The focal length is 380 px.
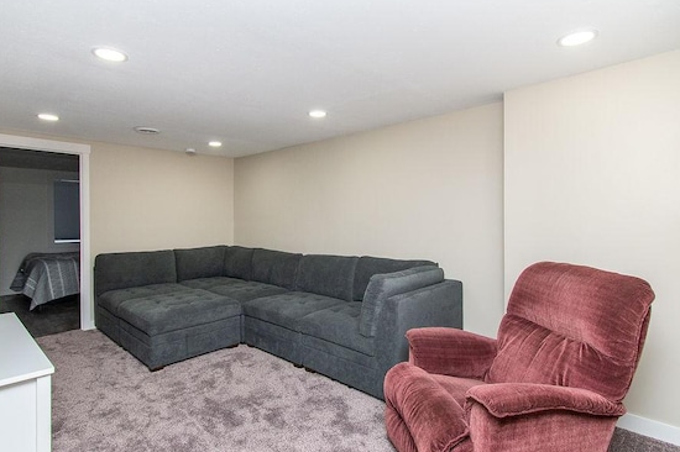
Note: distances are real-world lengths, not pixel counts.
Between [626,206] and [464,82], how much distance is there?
1.24 meters

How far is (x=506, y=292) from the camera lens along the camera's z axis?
9.20 feet

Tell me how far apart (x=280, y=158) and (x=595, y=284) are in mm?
3979

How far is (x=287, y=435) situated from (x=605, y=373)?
5.46ft

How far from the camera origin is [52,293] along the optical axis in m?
5.21

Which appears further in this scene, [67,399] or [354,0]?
[67,399]

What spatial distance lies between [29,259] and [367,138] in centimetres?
558

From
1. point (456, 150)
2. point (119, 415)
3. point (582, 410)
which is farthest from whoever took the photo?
point (456, 150)

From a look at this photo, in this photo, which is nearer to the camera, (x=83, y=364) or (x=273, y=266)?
(x=83, y=364)

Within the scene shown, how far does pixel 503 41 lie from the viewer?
192 centimetres

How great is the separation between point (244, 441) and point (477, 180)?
2479 millimetres

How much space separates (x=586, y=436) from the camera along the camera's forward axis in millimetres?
1537

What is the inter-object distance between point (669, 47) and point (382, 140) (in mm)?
2266

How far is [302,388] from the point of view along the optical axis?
9.42 ft

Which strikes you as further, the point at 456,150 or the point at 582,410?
the point at 456,150

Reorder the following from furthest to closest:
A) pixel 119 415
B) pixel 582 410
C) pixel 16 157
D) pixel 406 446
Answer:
pixel 16 157, pixel 119 415, pixel 406 446, pixel 582 410

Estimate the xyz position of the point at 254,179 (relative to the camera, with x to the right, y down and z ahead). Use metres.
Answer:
(-1.23, -0.67, 5.47)

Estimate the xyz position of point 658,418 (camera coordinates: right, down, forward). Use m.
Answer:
(1.82, 1.10, 2.20)

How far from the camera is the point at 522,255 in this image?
106 inches

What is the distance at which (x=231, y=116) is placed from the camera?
338 cm

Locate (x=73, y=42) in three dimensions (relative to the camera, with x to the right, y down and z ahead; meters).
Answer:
(-1.35, -0.93, 1.93)

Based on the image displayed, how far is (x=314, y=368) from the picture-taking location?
3.12 m

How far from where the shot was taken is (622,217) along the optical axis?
226 centimetres
